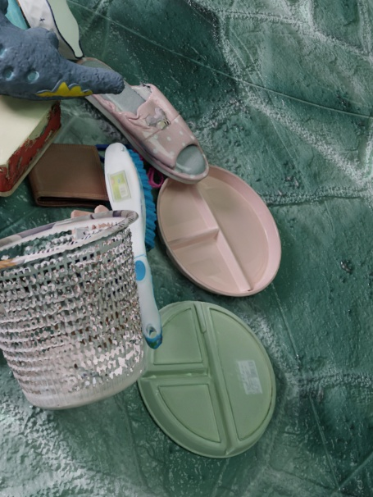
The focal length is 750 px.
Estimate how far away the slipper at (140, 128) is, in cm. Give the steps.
Edges: (121, 91), (204, 178)
Physical span across the line of sight ≈ 18.6 cm
Span in pixels = √((204 − 121)² + (178 − 91)²) = 120 px
Depth = focal length × physical span / span in pixels = 750 × 18.6 / 120 = 116.3 cm
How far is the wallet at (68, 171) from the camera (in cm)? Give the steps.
Edges: (27, 177), (104, 177)
Physical span across the line of sight ≈ 11.2 cm
Span in pixels = 104 − 27 = 77 px
Depth = focal length × physical span / span in pixels = 750 × 11.2 / 77 = 109.1 cm
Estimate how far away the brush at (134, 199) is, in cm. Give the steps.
Edges: (110, 143), (161, 341)
Physical span across the line of sight ≈ 28.6 cm
Span in pixels = √((161 − 110)² + (341 − 143)²) = 204 px
Depth = focal length × physical span / span in pixels = 750 × 28.6 / 204 = 105.1 cm
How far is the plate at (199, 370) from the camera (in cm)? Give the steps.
Edges: (207, 302), (207, 457)
Physical span across the line of sight ≈ 21.8 cm
Span in pixels = 457 − 302 = 155 px
Depth = focal length × physical span / span in pixels = 750 × 21.8 / 155 = 105.5 cm
